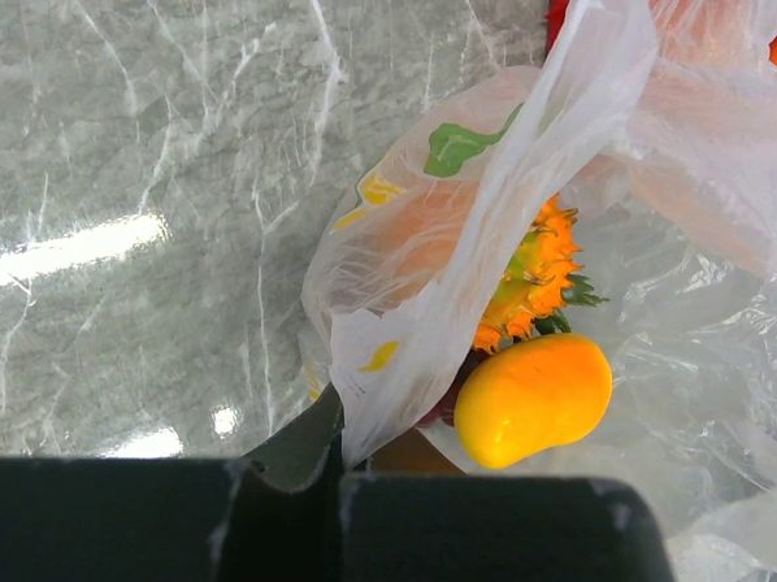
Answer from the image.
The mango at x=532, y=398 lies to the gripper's right.
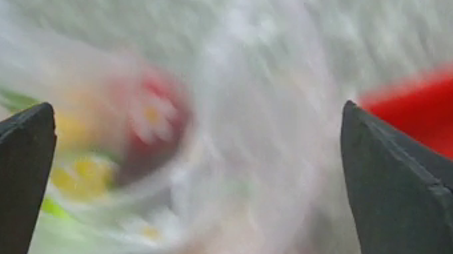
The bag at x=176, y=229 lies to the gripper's left.
